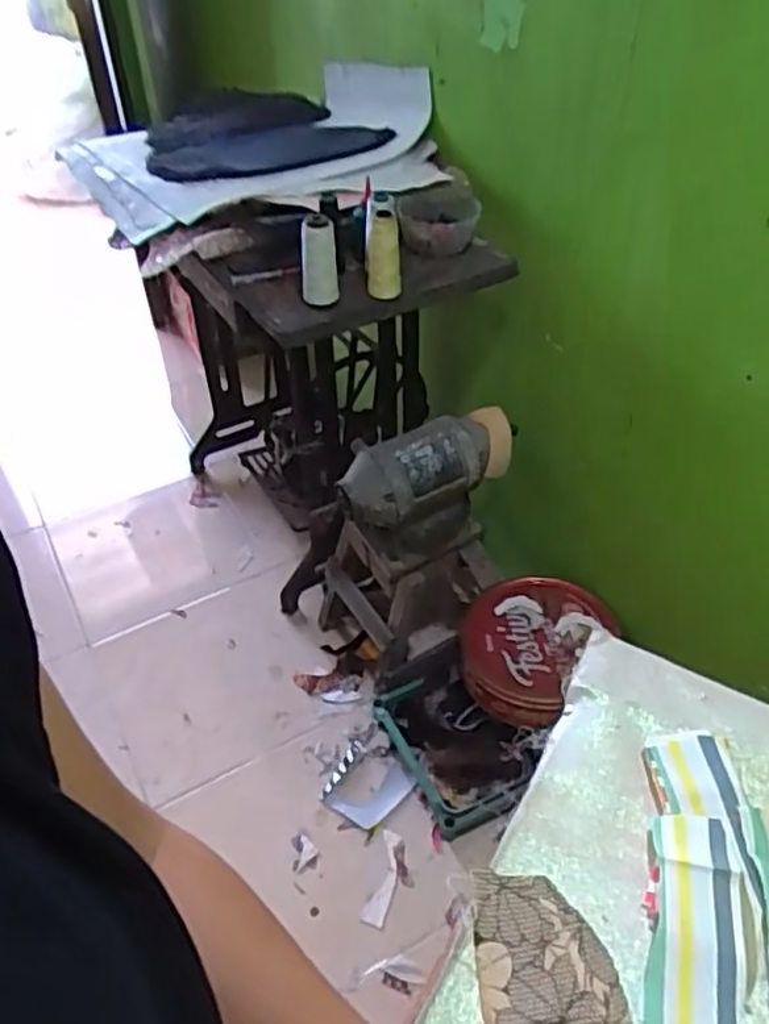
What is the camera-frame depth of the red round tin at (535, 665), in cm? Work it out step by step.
Edge pixels: (576, 584), (484, 709)
True size across the view ~ 26.6 cm
Size in the image = sqrt((576 - 484)**2 + (709 - 584)**2) = 155 px
Focal length ~ 800 px
Depth = focal length * true size / size in the image = 800 * 26.6 / 155 = 137.3 cm
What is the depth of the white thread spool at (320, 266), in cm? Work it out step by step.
Edge pixels: (315, 213), (322, 308)
True size across the view ~ 12.6 cm
Size in the image = sqrt((322 - 315)**2 + (308 - 213)**2) = 95 px
Depth = focal length * true size / size in the image = 800 * 12.6 / 95 = 106.1 cm
